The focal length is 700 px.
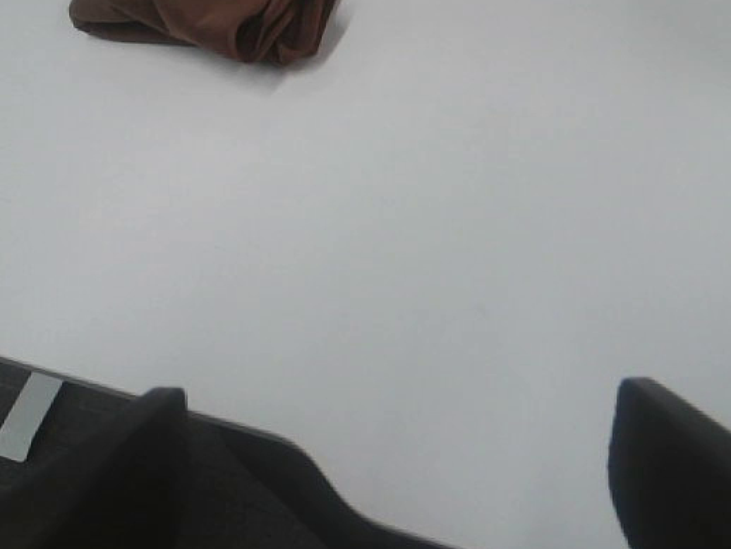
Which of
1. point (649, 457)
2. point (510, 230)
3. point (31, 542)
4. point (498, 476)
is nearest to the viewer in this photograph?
point (31, 542)

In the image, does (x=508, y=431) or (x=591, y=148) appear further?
(x=591, y=148)

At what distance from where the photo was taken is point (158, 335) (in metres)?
0.39

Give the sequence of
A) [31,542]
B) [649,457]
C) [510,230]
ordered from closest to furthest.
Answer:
[31,542] → [649,457] → [510,230]

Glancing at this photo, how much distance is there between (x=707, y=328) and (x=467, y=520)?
153mm

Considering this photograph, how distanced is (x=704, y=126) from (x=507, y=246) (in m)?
0.14

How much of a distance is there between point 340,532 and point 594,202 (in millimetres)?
221

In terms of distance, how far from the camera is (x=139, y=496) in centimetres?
10.0

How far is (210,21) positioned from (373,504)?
0.30 m

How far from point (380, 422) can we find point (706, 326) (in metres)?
0.17

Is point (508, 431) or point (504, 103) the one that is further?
point (504, 103)

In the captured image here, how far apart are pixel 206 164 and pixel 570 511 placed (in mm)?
283

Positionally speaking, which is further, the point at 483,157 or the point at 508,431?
the point at 483,157

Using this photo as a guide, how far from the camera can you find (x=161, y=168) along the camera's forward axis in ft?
1.44

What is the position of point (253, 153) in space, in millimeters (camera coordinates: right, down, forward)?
(-69, -75, 437)

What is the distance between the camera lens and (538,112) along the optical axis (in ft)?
1.39

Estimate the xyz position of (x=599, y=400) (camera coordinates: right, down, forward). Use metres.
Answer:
(0.113, 0.061, 0.342)

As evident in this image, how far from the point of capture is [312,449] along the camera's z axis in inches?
13.71

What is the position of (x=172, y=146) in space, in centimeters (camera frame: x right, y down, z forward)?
(-12.0, -8.1, 44.7)

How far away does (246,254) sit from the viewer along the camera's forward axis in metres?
0.40

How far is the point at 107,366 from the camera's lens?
38.3 cm

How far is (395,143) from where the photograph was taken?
0.43 m

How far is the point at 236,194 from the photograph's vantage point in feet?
1.39
